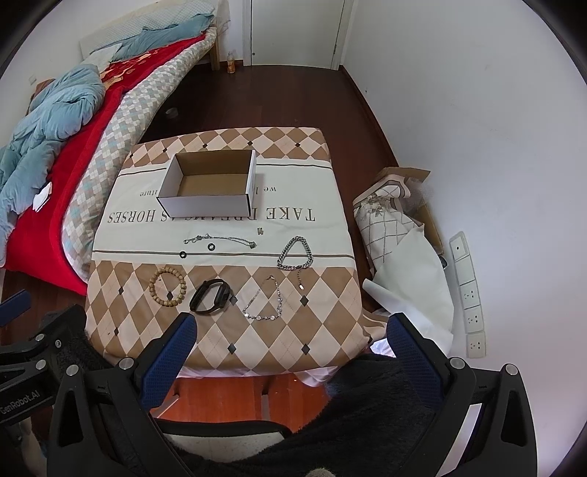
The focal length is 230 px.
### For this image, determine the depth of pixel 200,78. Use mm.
About 1507mm from the camera.

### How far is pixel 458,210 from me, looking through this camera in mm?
About 652mm from the camera.

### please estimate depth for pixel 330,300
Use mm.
Roughly 382mm.

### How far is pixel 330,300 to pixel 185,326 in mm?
approx 316mm

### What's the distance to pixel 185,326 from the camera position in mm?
It's 94mm away.

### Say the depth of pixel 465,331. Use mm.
584mm or so.

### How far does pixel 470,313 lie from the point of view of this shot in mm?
The depth is 575mm.

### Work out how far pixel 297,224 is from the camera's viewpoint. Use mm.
Somewhere near 437mm.

